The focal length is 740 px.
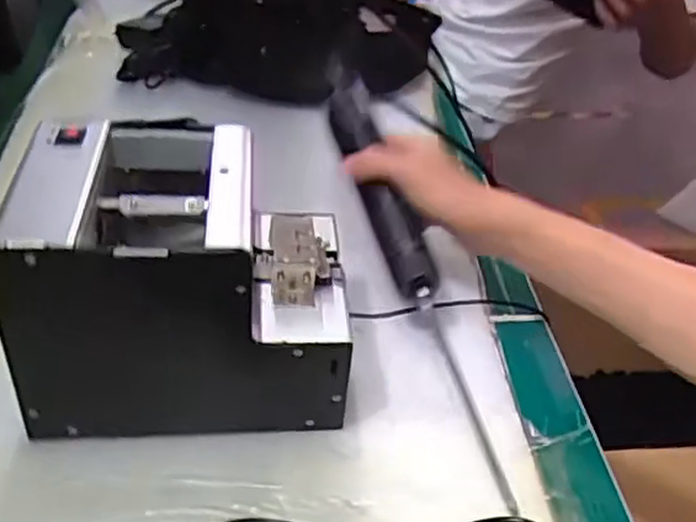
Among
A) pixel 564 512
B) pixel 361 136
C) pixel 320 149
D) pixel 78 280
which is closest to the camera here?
pixel 78 280

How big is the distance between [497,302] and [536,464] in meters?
0.146

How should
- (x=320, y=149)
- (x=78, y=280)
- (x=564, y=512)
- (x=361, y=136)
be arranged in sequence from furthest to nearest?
(x=320, y=149) > (x=361, y=136) > (x=564, y=512) > (x=78, y=280)

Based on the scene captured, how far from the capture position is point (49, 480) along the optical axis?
1.363ft

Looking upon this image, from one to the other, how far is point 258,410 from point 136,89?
0.484 meters

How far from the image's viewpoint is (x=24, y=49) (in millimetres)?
928

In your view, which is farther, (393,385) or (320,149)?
(320,149)

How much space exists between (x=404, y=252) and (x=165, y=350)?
17.1 centimetres

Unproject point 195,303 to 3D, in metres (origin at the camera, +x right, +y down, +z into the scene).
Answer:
(-0.078, 0.022, 0.379)

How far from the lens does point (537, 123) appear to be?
2.418m

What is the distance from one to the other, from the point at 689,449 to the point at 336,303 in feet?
2.013

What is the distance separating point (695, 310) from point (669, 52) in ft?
2.381

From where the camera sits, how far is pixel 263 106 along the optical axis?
2.527ft

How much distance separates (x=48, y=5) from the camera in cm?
105.1

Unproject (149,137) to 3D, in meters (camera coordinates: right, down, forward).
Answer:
(-0.118, -0.074, 0.445)

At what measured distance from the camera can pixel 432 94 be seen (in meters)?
0.807

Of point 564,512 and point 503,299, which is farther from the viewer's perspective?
point 503,299

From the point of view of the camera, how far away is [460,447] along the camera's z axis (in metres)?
0.447

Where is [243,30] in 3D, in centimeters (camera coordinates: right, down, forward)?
(-12.0, -26.6, 85.5)

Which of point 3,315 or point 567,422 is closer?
point 3,315

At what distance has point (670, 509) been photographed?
0.835 meters

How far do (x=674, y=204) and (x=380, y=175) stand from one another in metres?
1.678

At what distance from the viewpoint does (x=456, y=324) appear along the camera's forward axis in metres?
0.531
